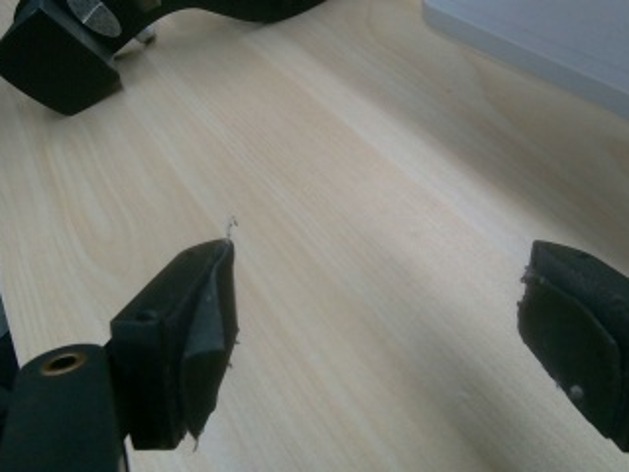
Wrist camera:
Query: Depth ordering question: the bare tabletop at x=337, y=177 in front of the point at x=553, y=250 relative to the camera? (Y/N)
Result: N
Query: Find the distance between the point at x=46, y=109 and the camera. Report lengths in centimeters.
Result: 29.5 centimeters
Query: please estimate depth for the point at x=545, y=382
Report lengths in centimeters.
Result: 13.2 centimeters
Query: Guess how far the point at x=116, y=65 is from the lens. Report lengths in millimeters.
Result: 293 millimeters
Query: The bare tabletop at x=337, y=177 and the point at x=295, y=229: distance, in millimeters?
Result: 30 millimeters
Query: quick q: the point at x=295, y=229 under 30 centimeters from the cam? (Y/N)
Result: Y
